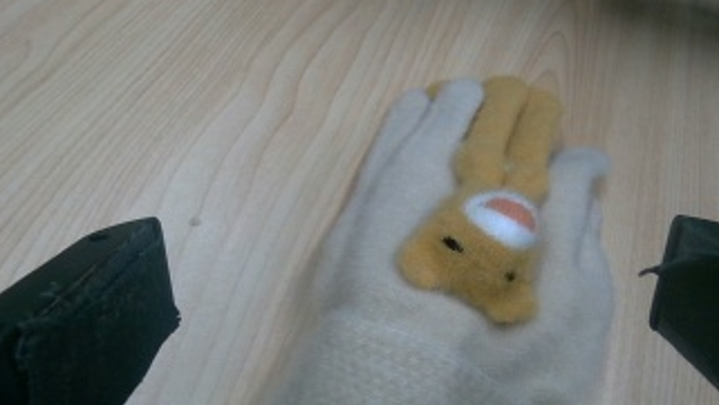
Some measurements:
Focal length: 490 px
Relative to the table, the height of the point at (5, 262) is 0.0 cm.
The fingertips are 7.7 cm off the table.
